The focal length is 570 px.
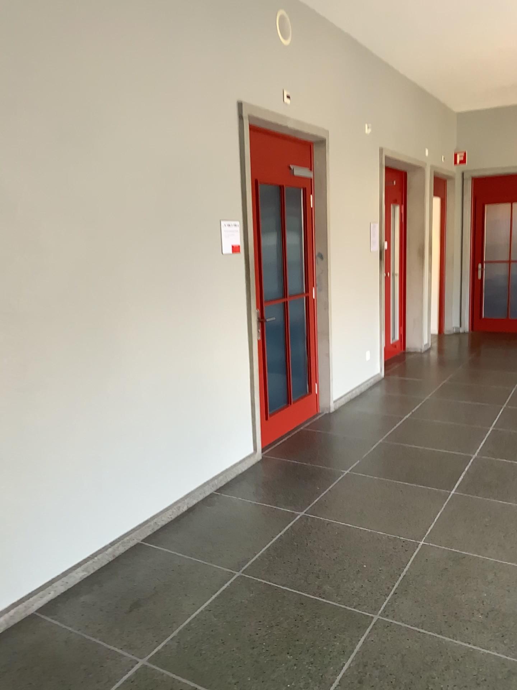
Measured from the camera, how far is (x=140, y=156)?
9.88ft

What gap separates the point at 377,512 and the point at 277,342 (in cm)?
167

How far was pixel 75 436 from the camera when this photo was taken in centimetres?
273

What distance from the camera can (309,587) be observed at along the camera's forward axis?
2.59 m

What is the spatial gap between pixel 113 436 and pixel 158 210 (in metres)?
1.25

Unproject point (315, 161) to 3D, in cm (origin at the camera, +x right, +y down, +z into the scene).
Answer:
(49, -149, 486)

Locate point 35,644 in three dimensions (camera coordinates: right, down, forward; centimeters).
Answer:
(-89, 122, 229)

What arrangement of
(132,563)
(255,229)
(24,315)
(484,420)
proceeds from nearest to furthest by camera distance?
(24,315) < (132,563) < (255,229) < (484,420)

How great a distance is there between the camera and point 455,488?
355cm

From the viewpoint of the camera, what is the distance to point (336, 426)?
4879 millimetres

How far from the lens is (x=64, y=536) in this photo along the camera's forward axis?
271 cm

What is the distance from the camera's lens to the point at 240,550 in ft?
9.64

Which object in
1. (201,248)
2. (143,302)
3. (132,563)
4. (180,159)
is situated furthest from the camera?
(201,248)

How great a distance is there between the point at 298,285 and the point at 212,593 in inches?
112

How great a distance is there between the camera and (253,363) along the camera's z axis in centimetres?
411

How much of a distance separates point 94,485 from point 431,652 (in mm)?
1688

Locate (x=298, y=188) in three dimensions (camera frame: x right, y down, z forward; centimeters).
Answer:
(35, -124, 479)

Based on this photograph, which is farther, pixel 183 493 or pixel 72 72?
pixel 183 493

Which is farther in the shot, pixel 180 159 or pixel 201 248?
pixel 201 248

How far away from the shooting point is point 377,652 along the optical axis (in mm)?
2189

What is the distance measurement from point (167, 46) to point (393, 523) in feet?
9.51

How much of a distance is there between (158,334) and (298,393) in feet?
6.59

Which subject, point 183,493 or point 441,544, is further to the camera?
point 183,493
